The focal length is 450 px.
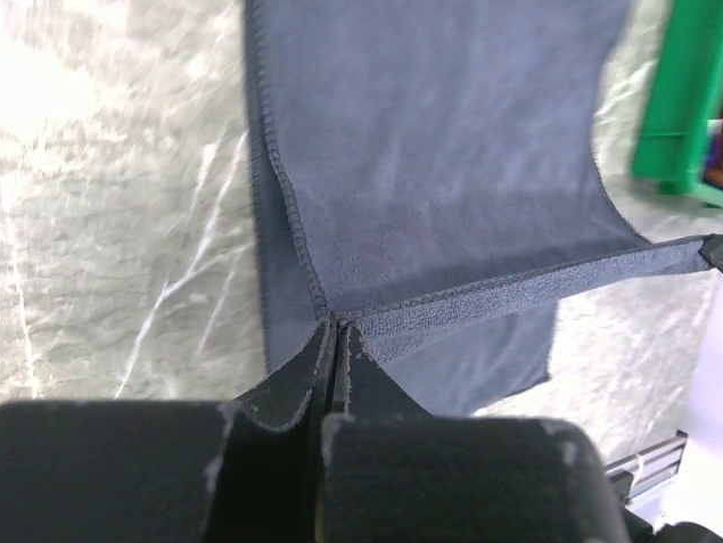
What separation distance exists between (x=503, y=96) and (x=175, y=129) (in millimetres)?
220

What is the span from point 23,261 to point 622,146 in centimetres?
47.2

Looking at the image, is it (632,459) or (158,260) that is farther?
(632,459)

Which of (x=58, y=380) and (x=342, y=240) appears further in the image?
(x=342, y=240)

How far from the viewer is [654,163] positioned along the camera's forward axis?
0.414 meters

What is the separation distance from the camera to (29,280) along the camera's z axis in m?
0.188

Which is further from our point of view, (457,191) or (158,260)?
(457,191)

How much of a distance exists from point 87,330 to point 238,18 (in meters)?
0.163

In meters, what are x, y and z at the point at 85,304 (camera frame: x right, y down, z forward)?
(-0.126, 0.015, 0.202)

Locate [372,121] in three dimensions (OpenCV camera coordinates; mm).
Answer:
(7, -87, 258)

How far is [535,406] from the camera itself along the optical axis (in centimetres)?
43.7

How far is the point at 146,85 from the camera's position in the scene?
0.644 ft

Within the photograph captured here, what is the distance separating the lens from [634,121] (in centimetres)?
42.5

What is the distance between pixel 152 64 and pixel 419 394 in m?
0.264

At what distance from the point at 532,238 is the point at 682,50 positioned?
0.790 feet

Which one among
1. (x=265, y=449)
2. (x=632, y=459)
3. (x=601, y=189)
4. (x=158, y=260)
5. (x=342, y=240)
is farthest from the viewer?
(x=632, y=459)

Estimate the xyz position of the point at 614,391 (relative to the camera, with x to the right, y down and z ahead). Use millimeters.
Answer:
(302, 143, 528)

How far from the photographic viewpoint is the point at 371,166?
10.35 inches

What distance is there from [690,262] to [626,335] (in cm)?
22.7

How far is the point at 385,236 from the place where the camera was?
27.2cm

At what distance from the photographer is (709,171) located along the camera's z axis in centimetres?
40.2

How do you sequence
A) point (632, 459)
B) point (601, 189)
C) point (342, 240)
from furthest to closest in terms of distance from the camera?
point (632, 459) > point (601, 189) > point (342, 240)

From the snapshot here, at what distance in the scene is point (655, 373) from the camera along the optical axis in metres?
0.588
